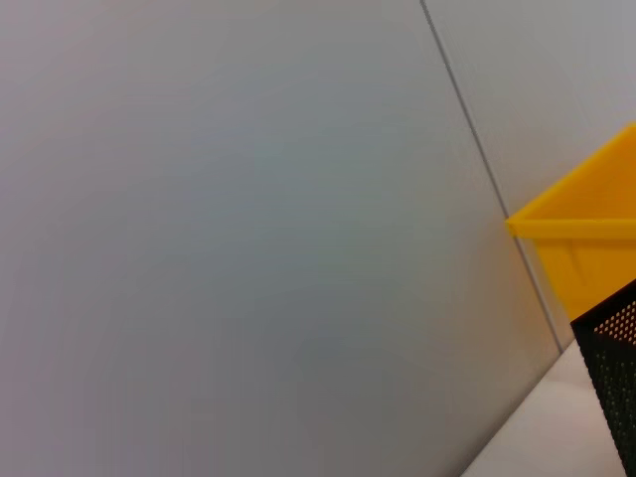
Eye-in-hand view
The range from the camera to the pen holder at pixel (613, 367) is 245 millimeters.
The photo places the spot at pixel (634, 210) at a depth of 402 millimeters.
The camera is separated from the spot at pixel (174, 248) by 266 millimeters.
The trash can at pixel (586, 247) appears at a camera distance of 326 millimeters.
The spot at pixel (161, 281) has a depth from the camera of 263 millimeters.
